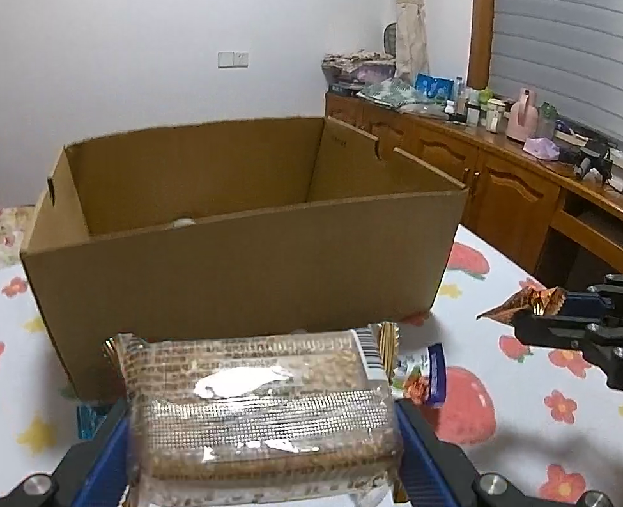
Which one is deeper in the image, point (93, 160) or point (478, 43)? point (478, 43)
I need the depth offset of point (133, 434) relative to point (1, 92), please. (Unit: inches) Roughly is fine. -50
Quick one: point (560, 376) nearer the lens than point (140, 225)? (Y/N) Y
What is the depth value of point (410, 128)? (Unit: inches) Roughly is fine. 69
